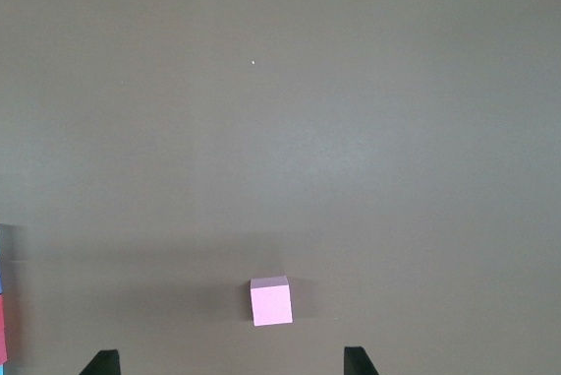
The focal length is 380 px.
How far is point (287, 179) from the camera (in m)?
0.634
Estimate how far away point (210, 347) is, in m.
0.659
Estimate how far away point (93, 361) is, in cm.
15.2
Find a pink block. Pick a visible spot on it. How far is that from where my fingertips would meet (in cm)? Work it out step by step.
Where the fingertips would meet: pixel (232, 354), depth ≈ 16.4 cm
Pink block: pixel (269, 292), depth ≈ 59.2 cm
Forward = object depth − fingertip depth = 59.2 − 16.4 = 42.8 cm
Right of the fingertips ≈ 2.9 cm
Down from the fingertips ≈ 5.9 cm
Distance = √(forward² + right² + down²) = √(42.8² + 2.9² + 5.9²) = 43.3 cm
